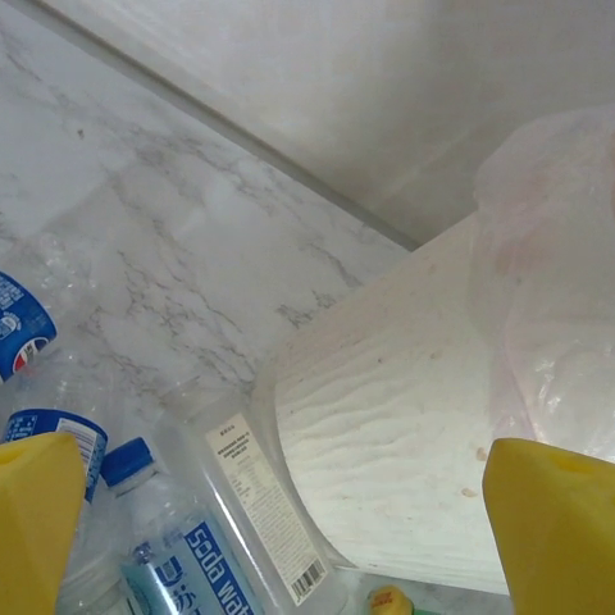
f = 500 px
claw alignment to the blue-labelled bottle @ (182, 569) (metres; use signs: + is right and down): (-0.06, +0.20)
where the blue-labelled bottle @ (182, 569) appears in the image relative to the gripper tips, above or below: below
